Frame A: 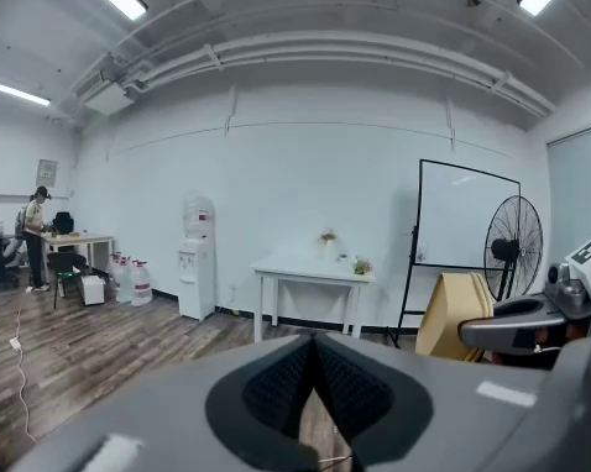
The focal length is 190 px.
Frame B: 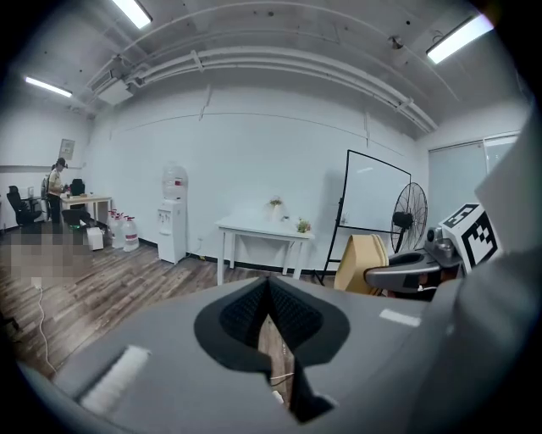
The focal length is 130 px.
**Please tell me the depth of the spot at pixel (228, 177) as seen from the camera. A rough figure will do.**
1.6 meters.

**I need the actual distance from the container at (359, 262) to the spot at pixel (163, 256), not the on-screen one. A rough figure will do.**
Close to 2.1 meters.

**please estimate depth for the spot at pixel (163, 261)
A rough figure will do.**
It's roughly 1.5 meters from the lens.

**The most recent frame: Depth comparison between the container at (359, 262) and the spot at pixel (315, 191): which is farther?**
My answer is the spot at pixel (315, 191).

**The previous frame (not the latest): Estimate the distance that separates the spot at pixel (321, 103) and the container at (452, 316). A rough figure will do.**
Looks like 2.3 meters.

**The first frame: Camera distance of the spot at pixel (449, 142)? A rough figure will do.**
The camera is 1.6 meters from the spot at pixel (449, 142).

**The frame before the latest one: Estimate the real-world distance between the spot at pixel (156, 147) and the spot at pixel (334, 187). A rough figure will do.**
~2.5 meters

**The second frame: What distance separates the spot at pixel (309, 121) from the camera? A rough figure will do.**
About 1.5 meters from the camera.

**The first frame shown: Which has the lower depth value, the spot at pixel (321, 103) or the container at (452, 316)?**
The container at (452, 316) is closer.

